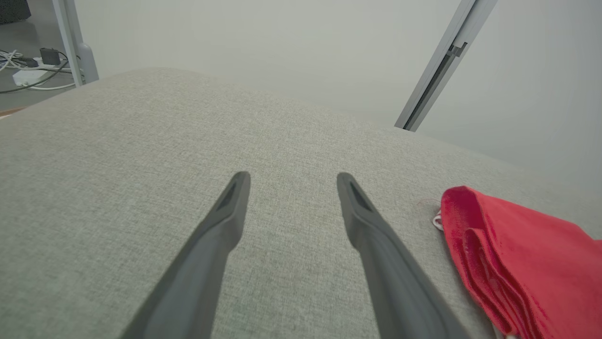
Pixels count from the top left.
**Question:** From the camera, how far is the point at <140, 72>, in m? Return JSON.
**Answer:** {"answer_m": 0.353}

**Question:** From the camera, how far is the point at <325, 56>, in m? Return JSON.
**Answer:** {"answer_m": 0.606}

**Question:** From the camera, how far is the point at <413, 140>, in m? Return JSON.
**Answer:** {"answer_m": 0.355}

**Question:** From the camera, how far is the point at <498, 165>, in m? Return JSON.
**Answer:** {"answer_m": 0.356}

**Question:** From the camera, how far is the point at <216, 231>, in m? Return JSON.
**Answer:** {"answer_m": 0.074}

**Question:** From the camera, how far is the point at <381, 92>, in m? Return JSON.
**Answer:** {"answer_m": 0.643}

